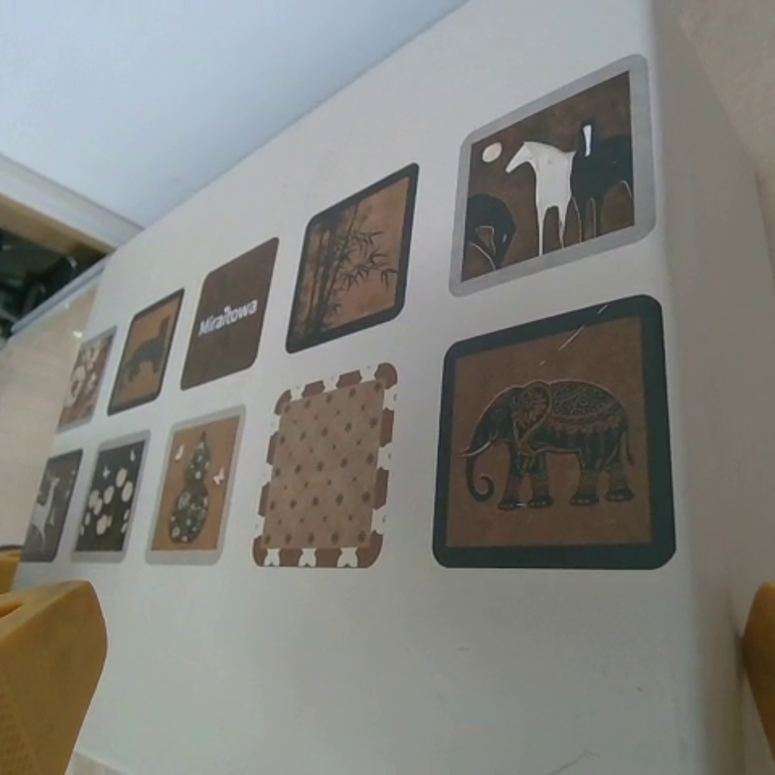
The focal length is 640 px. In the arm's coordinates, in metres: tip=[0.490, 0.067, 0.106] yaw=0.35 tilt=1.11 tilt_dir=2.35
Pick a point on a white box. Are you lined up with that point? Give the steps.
White box: at (388, 678)
Going straight down, the gripper lands at: (457, 619)
Offset right in the picture ≈ -0.016 m
Offset up in the picture ≈ -0.008 m
Picture right, in the arm's axes = (cos(yaw), sin(yaw)) = (cos(0.35), sin(0.35)) = (0.939, 0.343)
Picture up, in the arm's axes = (-sin(yaw), cos(yaw)) = (-0.343, 0.939)
Move = offset right * picture right + offset up * picture up = -0.016 * (0.939, 0.343) + (-0.008) * (-0.343, 0.939) = (-0.012, -0.013) m
New position = tip + move = (0.490, 0.067) + (-0.012, -0.013) = (0.478, 0.054) m
Distance to move = sqrt((-0.012)^2 + (-0.013)^2) = 0.018 m
Lined up (within 0.02 m)? 0.018 < 0.02, so yes
